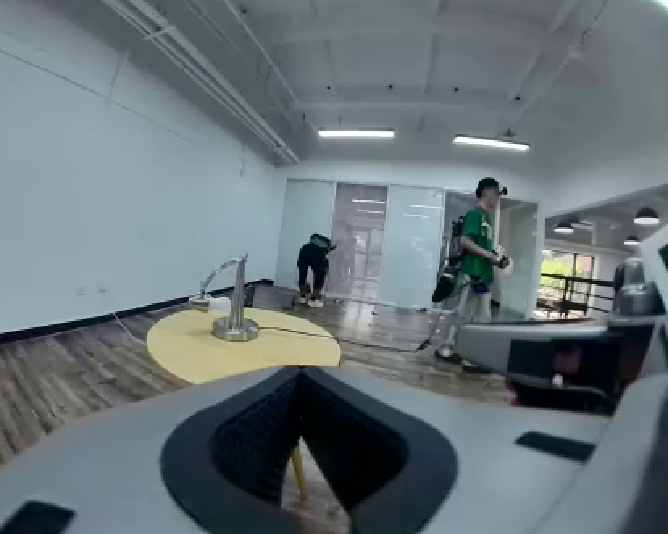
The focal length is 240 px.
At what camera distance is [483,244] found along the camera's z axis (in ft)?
7.25

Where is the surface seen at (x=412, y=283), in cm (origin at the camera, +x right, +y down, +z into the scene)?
(154.6, 32.7, 480.3)

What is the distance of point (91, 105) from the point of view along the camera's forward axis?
1231 millimetres

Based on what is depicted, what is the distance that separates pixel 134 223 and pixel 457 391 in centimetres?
343.7

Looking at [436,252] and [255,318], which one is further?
[436,252]

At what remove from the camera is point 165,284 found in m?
2.55

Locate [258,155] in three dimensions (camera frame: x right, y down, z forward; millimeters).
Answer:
(-1420, -2161, 4250)

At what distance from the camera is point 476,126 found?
4020 millimetres

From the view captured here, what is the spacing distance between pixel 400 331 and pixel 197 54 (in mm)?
4112

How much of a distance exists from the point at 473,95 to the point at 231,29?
3844 millimetres

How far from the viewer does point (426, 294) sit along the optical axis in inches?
187.50

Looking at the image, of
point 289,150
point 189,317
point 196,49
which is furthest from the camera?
point 289,150

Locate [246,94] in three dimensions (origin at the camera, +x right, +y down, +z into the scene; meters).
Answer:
(-1.319, -2.721, 3.104)

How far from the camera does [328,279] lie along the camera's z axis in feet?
16.73

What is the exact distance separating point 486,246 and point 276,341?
2252 mm

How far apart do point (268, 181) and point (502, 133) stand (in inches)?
191.83

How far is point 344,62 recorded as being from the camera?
2998 mm

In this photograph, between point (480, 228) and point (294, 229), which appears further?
point (294, 229)

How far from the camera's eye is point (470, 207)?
4516 millimetres

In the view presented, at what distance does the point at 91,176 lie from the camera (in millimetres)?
1441

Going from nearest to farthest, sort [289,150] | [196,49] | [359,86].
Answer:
[196,49], [359,86], [289,150]

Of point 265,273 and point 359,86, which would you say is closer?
point 359,86

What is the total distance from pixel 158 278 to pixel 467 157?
5.65m
